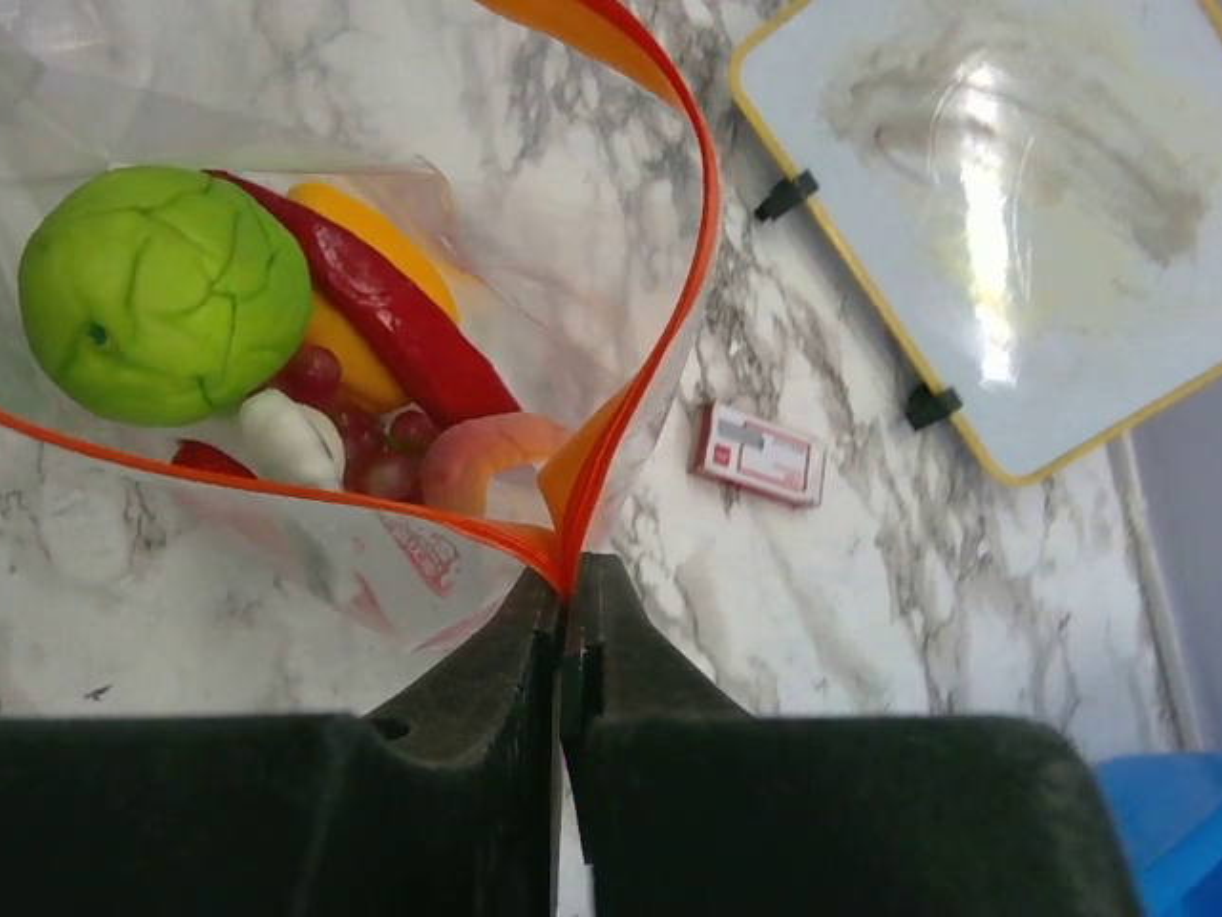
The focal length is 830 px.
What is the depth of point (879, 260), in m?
0.46
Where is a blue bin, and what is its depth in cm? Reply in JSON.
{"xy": [1219, 812], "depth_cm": 36.7}
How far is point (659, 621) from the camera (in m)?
0.40
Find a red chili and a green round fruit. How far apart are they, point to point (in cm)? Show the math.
Red chili: at (443, 371), depth ≈ 28.2 cm
Green round fruit: at (161, 266), depth ≈ 21.1 cm
Gap in the image plane ≈ 6.1 cm
Depth gap = 28.2 - 21.1 = 7.1 cm
Distance = √(gap in the image plane² + depth gap²) = √(6.1² + 7.1²) = 9.4 cm
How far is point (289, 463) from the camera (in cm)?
23.0
